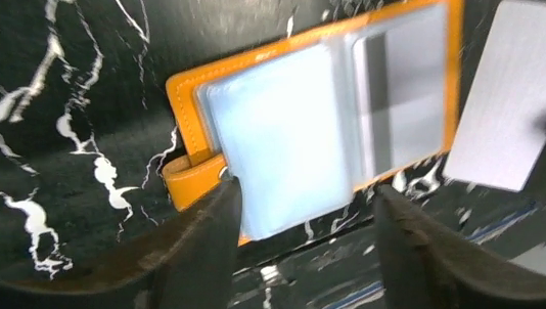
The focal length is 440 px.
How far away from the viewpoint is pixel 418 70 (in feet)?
0.755

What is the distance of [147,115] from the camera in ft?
0.636

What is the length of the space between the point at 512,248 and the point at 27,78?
397 mm

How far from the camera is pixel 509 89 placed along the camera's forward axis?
161 millimetres

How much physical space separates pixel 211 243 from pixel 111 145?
0.318ft

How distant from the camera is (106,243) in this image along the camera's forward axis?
0.216 m

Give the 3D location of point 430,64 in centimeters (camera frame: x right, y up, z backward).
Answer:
(8.6, 4.9, -23.2)

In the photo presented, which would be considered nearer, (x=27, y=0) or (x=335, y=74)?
(x=27, y=0)

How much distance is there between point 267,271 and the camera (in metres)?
0.274

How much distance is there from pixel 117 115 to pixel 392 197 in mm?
120

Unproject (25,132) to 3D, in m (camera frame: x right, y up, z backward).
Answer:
(-0.095, 0.009, -0.178)

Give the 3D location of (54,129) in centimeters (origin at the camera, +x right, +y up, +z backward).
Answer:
(-8.6, 1.0, -18.2)

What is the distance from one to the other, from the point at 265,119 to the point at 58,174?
89mm

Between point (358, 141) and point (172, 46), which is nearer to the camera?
point (172, 46)

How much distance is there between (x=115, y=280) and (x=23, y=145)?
13.3 cm

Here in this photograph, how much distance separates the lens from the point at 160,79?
0.188 meters

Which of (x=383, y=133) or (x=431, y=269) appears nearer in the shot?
(x=431, y=269)

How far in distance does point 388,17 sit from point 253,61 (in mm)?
71

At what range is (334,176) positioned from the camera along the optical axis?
23.9 cm

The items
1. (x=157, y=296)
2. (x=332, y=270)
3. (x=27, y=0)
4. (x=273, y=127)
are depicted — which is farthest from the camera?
(x=332, y=270)

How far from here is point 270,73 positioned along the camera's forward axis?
0.195 meters

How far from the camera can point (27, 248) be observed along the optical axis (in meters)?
0.202

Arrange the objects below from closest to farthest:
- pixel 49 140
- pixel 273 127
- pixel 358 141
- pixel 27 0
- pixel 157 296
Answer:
pixel 157 296 → pixel 27 0 → pixel 49 140 → pixel 273 127 → pixel 358 141
